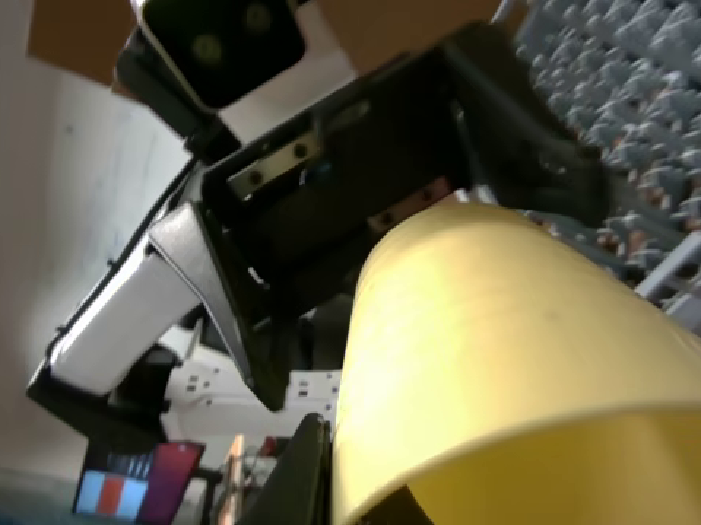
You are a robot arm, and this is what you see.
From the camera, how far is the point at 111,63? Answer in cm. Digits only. 90.7
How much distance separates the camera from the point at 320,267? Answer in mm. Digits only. 199
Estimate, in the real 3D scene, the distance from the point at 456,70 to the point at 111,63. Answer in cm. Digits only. 95.8
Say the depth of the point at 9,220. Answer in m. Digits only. 2.576
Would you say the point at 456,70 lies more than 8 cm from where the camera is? yes
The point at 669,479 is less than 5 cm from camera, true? no
